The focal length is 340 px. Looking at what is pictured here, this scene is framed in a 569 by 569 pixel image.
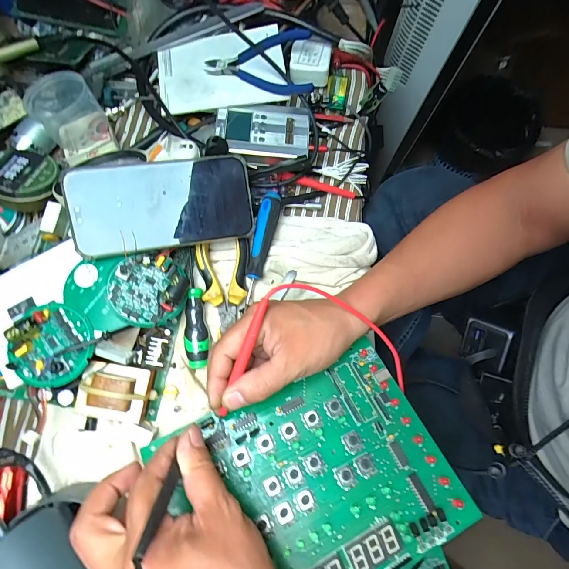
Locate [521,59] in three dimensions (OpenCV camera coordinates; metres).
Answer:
(0.731, -0.695, 1.063)

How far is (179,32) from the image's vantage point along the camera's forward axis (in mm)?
378

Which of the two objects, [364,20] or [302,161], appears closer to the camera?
[302,161]

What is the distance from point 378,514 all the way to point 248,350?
0.514ft

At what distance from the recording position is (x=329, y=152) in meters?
0.402

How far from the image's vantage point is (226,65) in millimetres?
371

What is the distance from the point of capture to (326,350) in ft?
0.919

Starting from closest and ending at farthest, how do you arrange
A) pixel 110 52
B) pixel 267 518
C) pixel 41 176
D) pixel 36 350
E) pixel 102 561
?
pixel 102 561 < pixel 267 518 < pixel 36 350 < pixel 41 176 < pixel 110 52

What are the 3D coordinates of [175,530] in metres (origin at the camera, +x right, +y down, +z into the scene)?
(-0.062, 0.140, 0.195)

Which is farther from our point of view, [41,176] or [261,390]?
[41,176]

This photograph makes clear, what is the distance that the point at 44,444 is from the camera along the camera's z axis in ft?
1.060

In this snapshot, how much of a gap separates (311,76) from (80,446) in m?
0.463

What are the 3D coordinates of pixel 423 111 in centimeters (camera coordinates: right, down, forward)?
(30.0, -37.4, 74.5)

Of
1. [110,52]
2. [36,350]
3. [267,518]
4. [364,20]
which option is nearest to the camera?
[267,518]

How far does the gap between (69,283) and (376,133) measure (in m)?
0.669

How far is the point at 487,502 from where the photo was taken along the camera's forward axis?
439 mm

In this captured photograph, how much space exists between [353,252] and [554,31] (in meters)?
1.122

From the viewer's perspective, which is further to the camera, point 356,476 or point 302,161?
point 302,161

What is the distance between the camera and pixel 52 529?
10.21 inches

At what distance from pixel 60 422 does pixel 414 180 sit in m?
0.463

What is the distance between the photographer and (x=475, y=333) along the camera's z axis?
1.233ft

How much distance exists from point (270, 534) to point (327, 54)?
19.38 inches

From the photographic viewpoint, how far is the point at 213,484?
0.740ft
